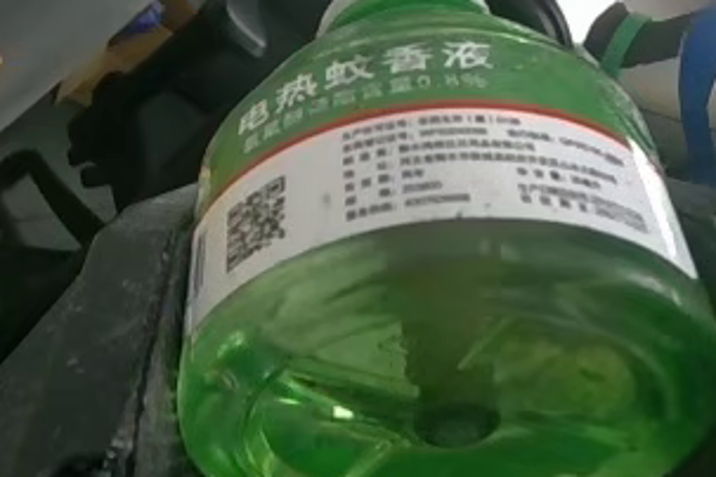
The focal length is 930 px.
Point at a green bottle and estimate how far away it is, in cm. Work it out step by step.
Position in the image: (452, 334)
Opposite edges: (194, 255), (688, 255)
Span in pixels = 688 − 194 = 494 px
Actual span ≈ 3.6 cm
Depth = focal length × actual span / span in pixels = 930 × 3.6 / 494 = 6.8 cm
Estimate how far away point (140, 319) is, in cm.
6.8
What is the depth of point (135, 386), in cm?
6.3
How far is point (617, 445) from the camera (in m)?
0.074
